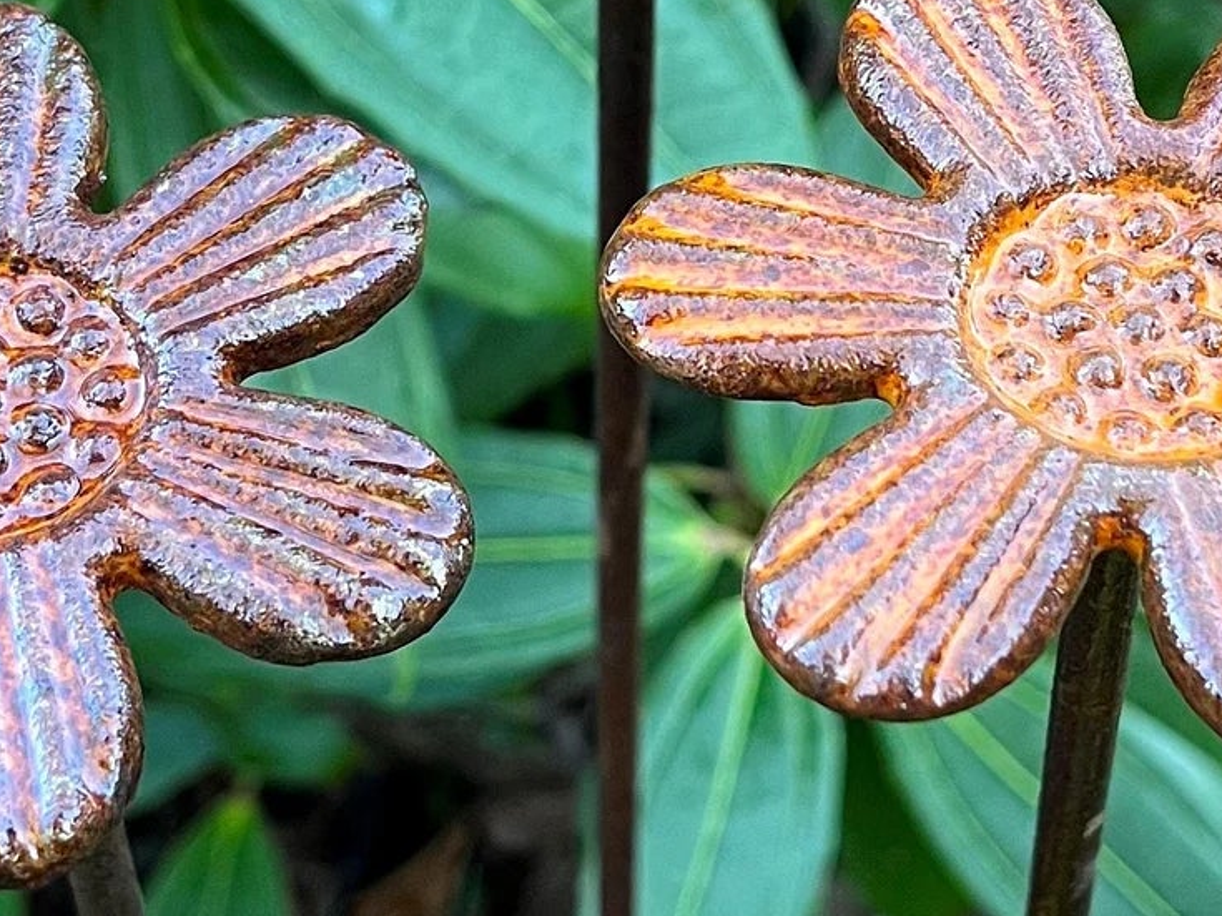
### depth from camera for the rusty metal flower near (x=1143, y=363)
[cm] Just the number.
32.0

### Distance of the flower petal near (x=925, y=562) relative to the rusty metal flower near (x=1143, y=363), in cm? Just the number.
3.2

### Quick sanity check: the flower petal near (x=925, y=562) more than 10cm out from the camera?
Yes.

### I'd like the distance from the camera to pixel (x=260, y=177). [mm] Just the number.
342

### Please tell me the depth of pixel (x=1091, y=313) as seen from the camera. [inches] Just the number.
12.7

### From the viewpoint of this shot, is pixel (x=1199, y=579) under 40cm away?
Yes.

